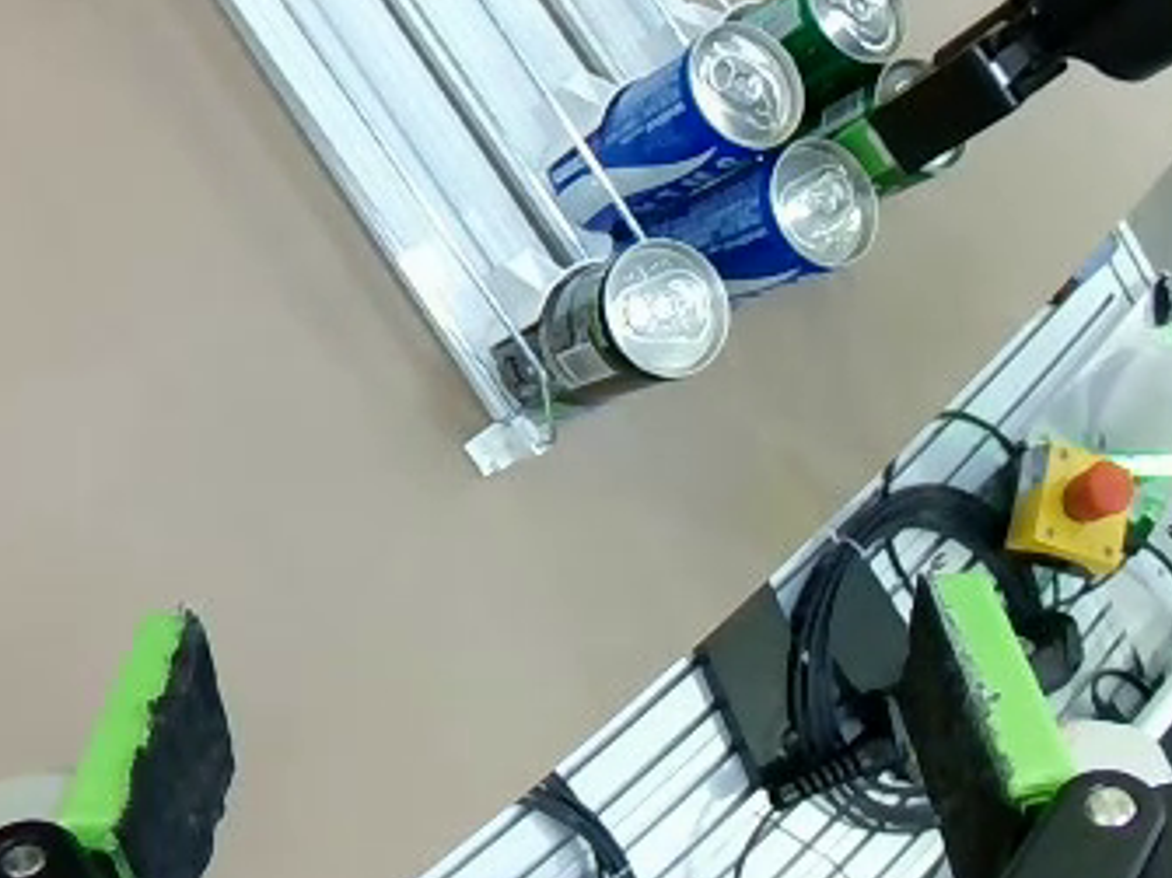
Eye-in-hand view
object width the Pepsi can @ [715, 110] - 5.0 centimeters
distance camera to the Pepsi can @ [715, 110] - 46.8 centimeters
